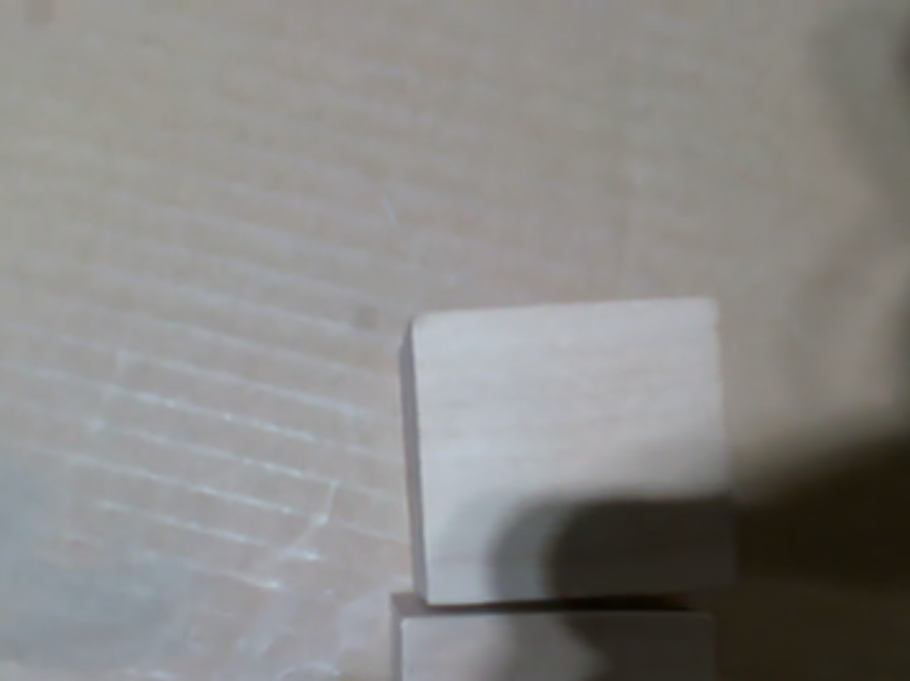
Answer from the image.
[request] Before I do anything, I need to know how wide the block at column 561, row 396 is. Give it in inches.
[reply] 2.0 in or so.
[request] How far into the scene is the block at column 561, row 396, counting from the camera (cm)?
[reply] The camera is 18.9 cm from the block at column 561, row 396.
